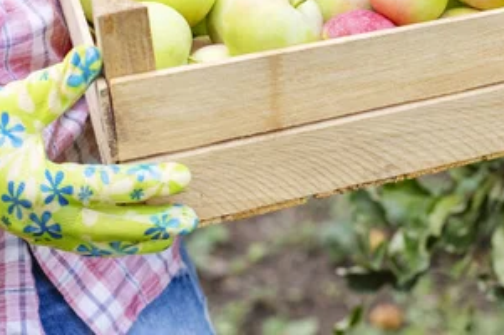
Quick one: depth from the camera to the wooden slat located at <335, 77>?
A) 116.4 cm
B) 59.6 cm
A
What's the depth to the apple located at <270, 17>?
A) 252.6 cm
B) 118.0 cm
B
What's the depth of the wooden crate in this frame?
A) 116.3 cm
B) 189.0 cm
A
